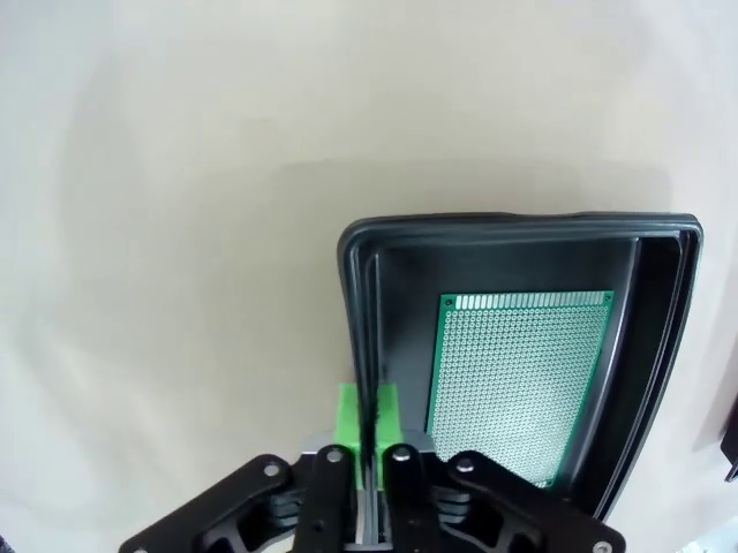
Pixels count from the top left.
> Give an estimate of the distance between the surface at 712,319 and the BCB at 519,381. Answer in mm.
approx. 128 millimeters
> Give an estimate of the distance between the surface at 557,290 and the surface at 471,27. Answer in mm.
approx. 106 millimeters
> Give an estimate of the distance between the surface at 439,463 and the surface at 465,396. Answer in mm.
approx. 71 millimeters
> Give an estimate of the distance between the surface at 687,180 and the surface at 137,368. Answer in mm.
approx. 257 millimeters
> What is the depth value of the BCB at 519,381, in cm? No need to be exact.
approx. 17 centimeters
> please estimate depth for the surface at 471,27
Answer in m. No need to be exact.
approx. 0.12 meters
